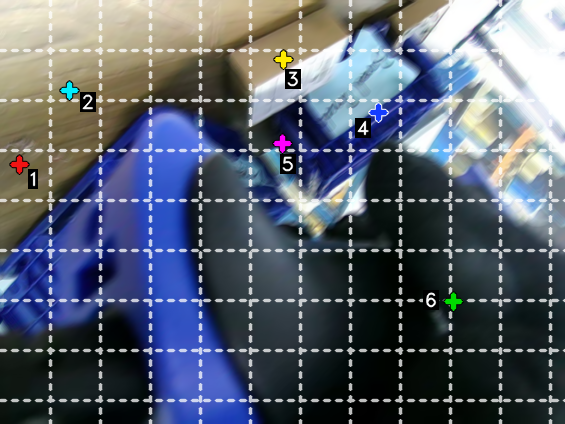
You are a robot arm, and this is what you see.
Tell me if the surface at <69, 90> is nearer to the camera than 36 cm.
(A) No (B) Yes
(B) Yes
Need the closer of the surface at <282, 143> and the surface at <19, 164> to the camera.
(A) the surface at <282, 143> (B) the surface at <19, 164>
(B) the surface at <19, 164>
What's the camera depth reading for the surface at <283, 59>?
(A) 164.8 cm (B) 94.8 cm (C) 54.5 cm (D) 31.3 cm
(D) 31.3 cm
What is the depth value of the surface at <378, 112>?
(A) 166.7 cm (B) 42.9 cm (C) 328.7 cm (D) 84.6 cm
(B) 42.9 cm
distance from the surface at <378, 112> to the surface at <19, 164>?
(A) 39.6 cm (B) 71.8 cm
(A) 39.6 cm
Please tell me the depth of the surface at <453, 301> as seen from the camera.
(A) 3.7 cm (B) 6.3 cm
(B) 6.3 cm
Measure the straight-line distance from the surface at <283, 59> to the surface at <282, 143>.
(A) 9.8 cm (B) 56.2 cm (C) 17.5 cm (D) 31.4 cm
(C) 17.5 cm
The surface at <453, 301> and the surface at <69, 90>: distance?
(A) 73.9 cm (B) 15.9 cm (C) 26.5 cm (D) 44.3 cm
(C) 26.5 cm
